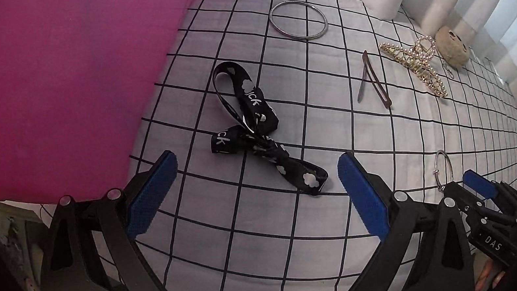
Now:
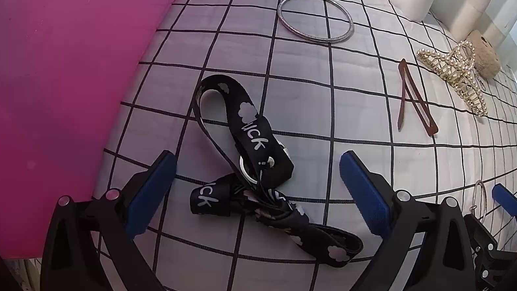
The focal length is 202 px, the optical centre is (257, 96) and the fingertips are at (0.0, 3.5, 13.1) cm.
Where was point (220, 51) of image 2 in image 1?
[227, 45]
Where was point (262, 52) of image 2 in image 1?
[258, 47]
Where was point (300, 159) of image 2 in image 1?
[283, 116]
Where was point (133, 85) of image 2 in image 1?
[163, 71]
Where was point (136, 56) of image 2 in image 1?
[163, 50]
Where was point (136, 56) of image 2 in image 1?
[164, 50]
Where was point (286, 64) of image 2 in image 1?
[274, 55]
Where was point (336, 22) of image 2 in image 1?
[314, 23]
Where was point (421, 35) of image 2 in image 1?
[389, 31]
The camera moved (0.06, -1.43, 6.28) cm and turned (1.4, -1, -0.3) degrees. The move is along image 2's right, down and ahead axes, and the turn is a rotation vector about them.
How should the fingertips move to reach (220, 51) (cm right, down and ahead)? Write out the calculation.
Same point in image 1: (227, 45)
Lens distortion: small
Without the rotation = (227, 45) rotated by (-1.4, 1, 0.3) degrees = (231, 50)
Disparity in x = 231 − 220 = 11 px
Pixels from centre = 231 − 257 = -26 px
Depth = (focal length × move right − pixels from centre × move ahead) / disparity = (202 × 0.06 − (-26) × 6.28) / 11 = (12.12 − (-163.28)) / 11 = 175.4 / 11 = 15.9 cm
Right of the camera ≈ -3.1 cm
Down from the camera ≈ -3.7 cm
From the fingertips = (right, down, depth) − fingertips = (-3.1, -3.7, 15.9) − (0.0, 3.5, 13.1) = (-3.1, -7.2, 2.8) cm
Between the fingers? no
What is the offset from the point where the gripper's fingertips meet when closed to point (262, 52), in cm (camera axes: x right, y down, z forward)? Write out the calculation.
Same point in image 1: (258, 47)
Lens distortion: small
Without the rotation = (258, 47) rotated by (-1.4, 1, 0.3) degrees = (262, 52)
Disparity in x = 262 − 262 = 0 px, too small to triangulate
Depth by eye ≈ 15.3 cm
Right of the camera = (x − centre x) × depth / focal length = (262 − 257) × 15.3 / 202 = 0.4 cm
Down from the camera = (y − centre y) × depth / focal length = (52 − 96) × 15.3 / 202 = -3.3 cm
From the fingertips = (right, down, depth) − fingertips = (0.4, -3.3, 15.3) − (0.0, 3.5, 13.1) = (0.4, -6.8, 2.2) cm
Between the fingers? no
